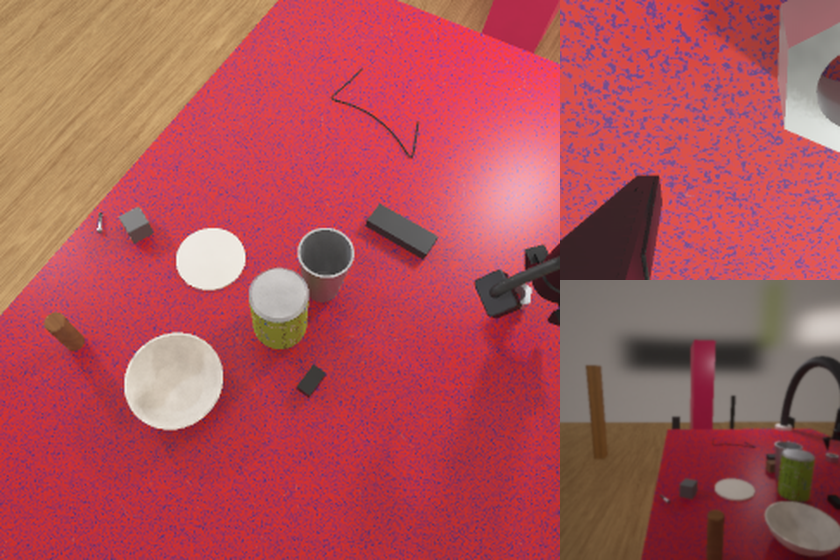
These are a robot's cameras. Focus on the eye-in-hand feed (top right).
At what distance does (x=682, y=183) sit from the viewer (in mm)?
174

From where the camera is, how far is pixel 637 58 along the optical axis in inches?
5.70

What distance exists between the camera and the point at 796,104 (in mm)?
127

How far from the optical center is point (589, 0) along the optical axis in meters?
0.135

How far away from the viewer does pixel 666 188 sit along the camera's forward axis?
0.576 feet

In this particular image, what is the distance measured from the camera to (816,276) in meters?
0.204
